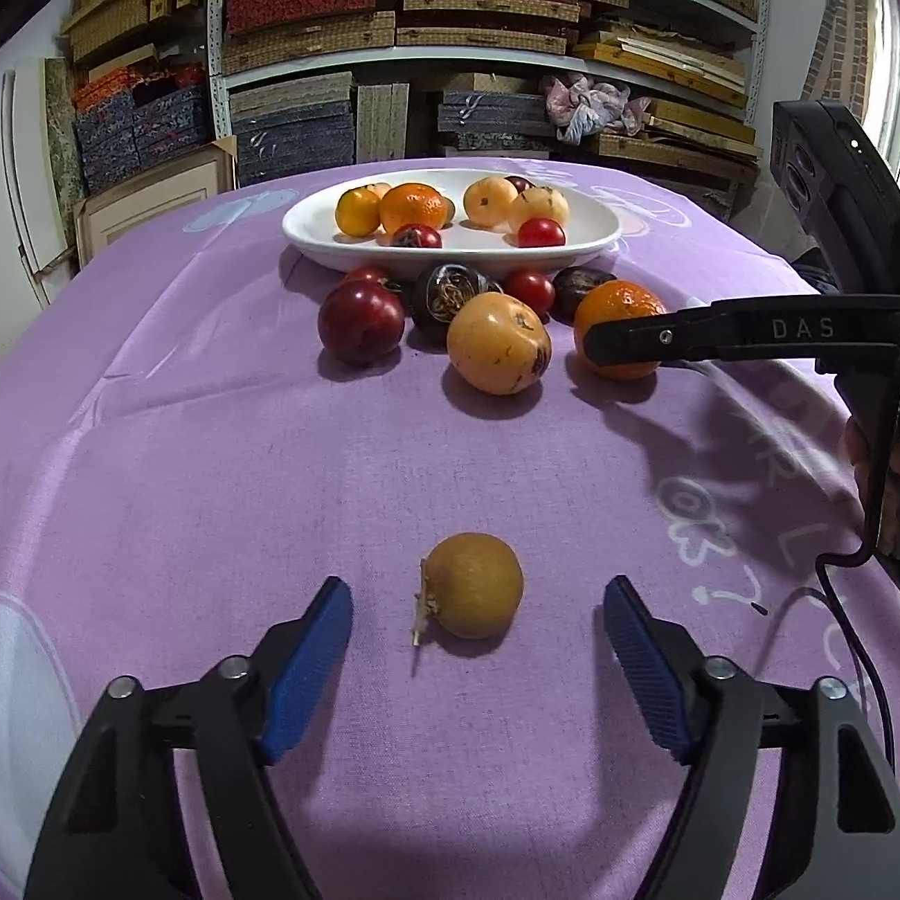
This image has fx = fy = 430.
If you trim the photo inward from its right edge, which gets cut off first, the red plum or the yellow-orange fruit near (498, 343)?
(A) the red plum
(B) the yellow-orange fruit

(B) the yellow-orange fruit

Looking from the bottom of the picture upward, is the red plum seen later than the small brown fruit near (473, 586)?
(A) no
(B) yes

(B) yes

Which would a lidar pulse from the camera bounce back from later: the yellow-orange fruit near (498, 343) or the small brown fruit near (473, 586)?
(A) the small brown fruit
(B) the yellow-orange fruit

(B) the yellow-orange fruit

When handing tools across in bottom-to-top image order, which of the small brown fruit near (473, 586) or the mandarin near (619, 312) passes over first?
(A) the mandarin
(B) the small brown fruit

(B) the small brown fruit

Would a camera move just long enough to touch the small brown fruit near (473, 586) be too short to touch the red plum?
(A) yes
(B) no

(A) yes

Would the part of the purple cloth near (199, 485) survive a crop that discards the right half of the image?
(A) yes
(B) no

(A) yes

